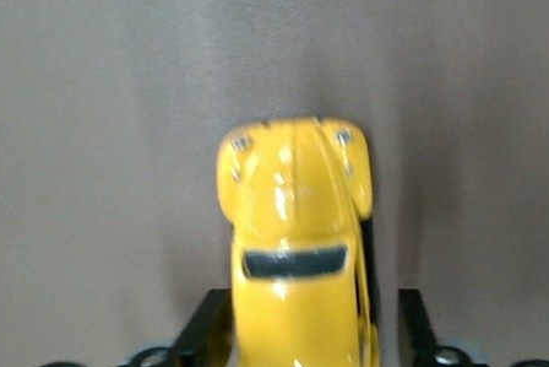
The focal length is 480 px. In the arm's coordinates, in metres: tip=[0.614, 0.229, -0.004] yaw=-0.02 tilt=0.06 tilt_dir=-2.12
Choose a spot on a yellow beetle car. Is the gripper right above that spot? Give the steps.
Yellow beetle car: pixel (294, 178)
Where the gripper would land: (313, 311)
Offset right in the picture ≈ -0.002 m
Offset up in the picture ≈ 0.053 m
Picture right, in the arm's axes = (cos(yaw), sin(yaw)) = (cos(-0.02), sin(-0.02)) = (1.000, -0.020)
Picture up, in the arm's axes = (-sin(yaw), cos(yaw)) = (0.020, 1.000)
Move = offset right · picture right + offset up · picture up = -0.002 · (1.000, -0.020) + 0.053 · (0.020, 1.000) = (-0.001, 0.053) m
Target = tip + move = (0.614, 0.229) + (-0.001, 0.053) = (0.613, 0.282) m
Distance to move = √((-0.001)² + 0.053²) = 0.053 m
Lined up (within 0.02 m)? 0.053 ≥ 0.02, so no
